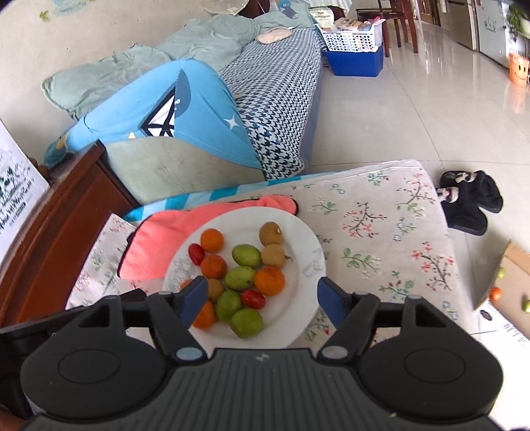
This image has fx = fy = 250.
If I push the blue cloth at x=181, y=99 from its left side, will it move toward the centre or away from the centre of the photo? toward the centre
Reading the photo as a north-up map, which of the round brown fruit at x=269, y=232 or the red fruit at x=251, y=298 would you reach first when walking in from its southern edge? the red fruit
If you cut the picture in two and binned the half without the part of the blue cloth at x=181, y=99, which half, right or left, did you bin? right
